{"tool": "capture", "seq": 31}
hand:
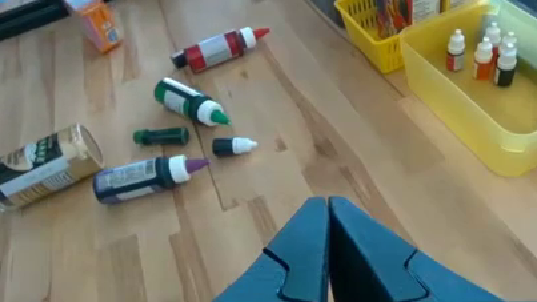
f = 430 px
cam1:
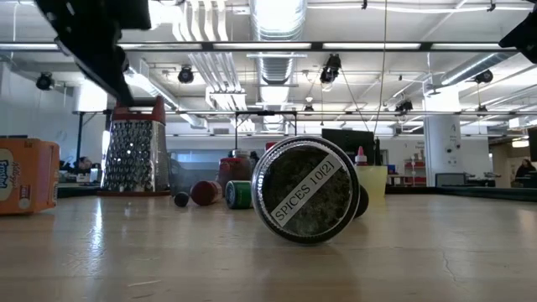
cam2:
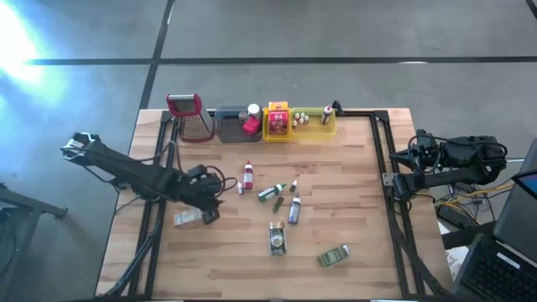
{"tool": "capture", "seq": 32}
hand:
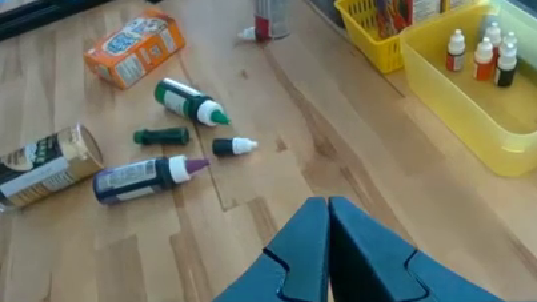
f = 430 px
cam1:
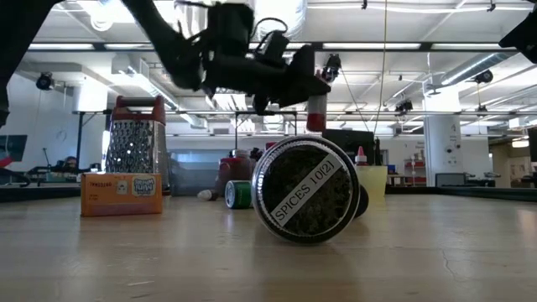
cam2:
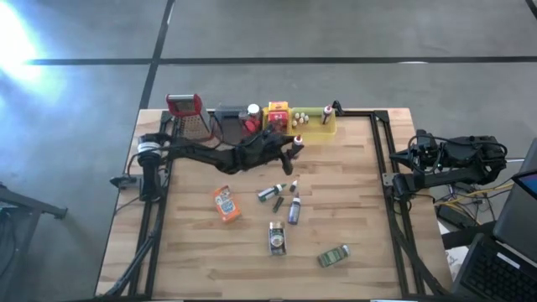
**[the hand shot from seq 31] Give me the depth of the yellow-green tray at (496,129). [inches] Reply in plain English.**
13.5 inches from the camera.

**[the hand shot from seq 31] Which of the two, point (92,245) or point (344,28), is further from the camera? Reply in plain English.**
Point (344,28) is further.

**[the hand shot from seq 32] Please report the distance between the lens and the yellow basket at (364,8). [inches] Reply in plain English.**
Approximately 21.2 inches.

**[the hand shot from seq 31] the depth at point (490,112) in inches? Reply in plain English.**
Roughly 17.1 inches.

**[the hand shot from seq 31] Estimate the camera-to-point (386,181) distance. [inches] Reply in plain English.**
Approximately 16.0 inches.

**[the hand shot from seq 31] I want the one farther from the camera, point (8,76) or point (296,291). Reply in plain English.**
Farther: point (8,76)

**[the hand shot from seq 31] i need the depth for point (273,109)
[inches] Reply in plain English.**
Looks like 20.1 inches.

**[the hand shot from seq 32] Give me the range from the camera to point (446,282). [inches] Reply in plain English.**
About 2.5 inches.

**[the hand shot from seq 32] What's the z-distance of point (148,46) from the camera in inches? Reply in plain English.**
I'd say 23.9 inches.

